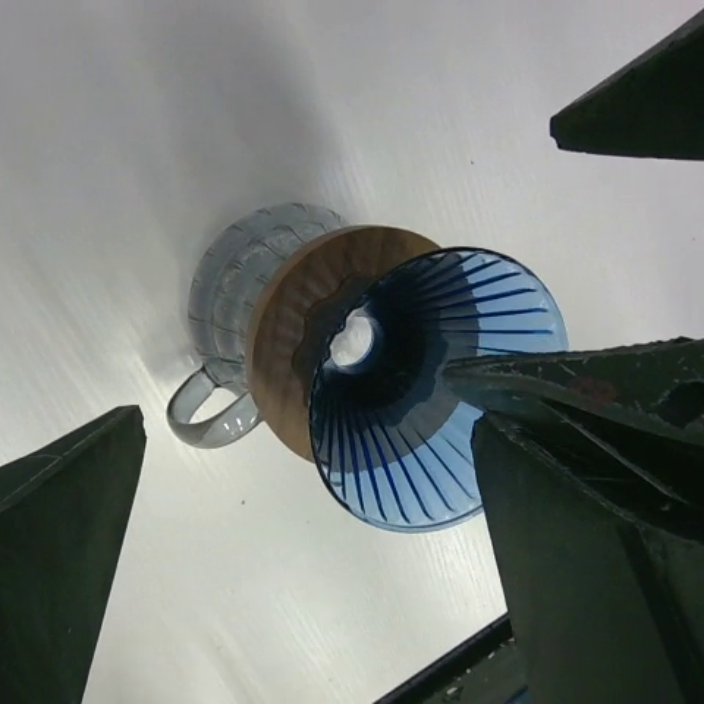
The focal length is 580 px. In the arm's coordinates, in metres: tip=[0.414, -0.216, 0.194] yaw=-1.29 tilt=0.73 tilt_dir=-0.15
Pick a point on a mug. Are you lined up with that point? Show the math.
Mug: pixel (245, 255)
Where the gripper would land if it went straight down: (239, 365)
Gap right in the image ≈ 0.018 m
Gap up in the image ≈ 0.037 m
Image right, in the arm's axes = (cos(yaw), sin(yaw)) = (cos(-1.29), sin(-1.29)) = (0.277, -0.961)
Image up, in the arm's axes = (-sin(yaw), cos(yaw)) = (0.961, 0.277)
Move = gap right × image right + gap up × image up = 0.018 × (0.277, -0.961) + 0.037 × (0.961, 0.277) = (0.041, -0.007) m
Goal = tip + move = (0.414, -0.216) + (0.041, -0.007) = (0.455, -0.223) m
Distance to move = √(0.041² + (-0.007)²) = 0.042 m
Lined up (within 0.02 m)? 0.042 ≥ 0.02, so no
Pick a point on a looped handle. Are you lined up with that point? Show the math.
Looped handle: pixel (236, 421)
Where the gripper would land if it went straight down: (239, 365)
Gap right in the image ≈ 0.002 m
Gap up in the image ≈ -0.029 m
Image right, in the arm's axes = (cos(yaw), sin(yaw)) = (cos(-1.29), sin(-1.29)) = (0.277, -0.961)
Image up, in the arm's axes = (-sin(yaw), cos(yaw)) = (0.961, 0.277)
Move = gap right × image right + gap up × image up = 0.002 × (0.277, -0.961) + (-0.029) × (0.961, 0.277) = (-0.027, -0.010) m
Goal = tip + move = (0.414, -0.216) + (-0.027, -0.010) = (0.387, -0.226) m
Distance to move = √((-0.027)² + (-0.010)²) = 0.029 m
Lined up (within 0.02 m)? 0.029 ≥ 0.02, so no
